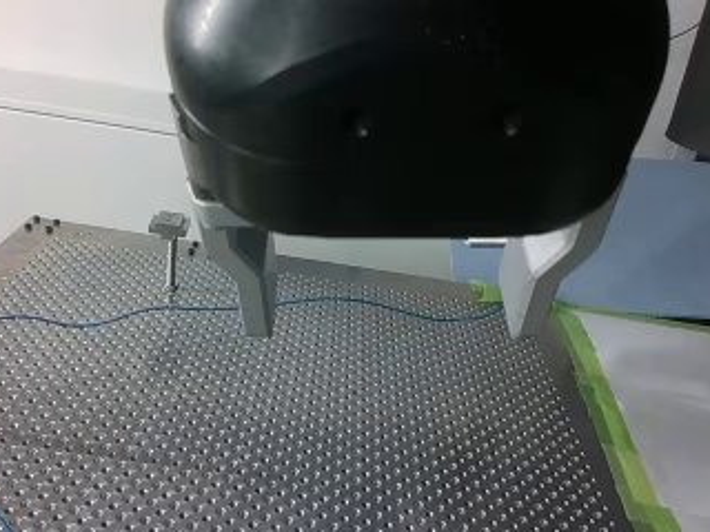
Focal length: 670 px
Q: Tell me the distance from the viewpoint to the capped stand near [169, 251]. Use cm. Tell me briefly.
A: Roughly 89.8 centimetres from the viewpoint.
Q: Kindly provide the distance between the table near [364, 442] and the capped stand near [169, 251]. Use cm. Tell me briefly.
A: roughly 38.4 centimetres
Q: Estimate the camera's range to the table near [364, 442]. Use cm. Answer in a sentence.
A: I'd say 69.9 centimetres.
Q: Now determine: the spot at [378, 466] or the spot at [664, 389], which is farther from the camera? Answer in a sentence.
A: The spot at [664, 389], it's more distant.
Q: Which lies at a shorter distance from the camera: the spot at [174, 342] or the spot at [69, 103]? Answer in a sentence.
A: I'd say the spot at [174, 342].
Q: Check which of the spot at [12, 96] and the spot at [637, 420] is farther from the camera. Answer in a sentence.
A: The more distant is the spot at [12, 96].
Q: Give an estimate of the distance between the spot at [12, 96] and the spot at [664, 389]. Use cm. Tell me briefly.
A: About 138.4 centimetres apart.
Q: The spot at [174, 342] to the spot at [378, 466], how far? Use cm. Tell me briefly.
A: Estimated: 29.5 centimetres.
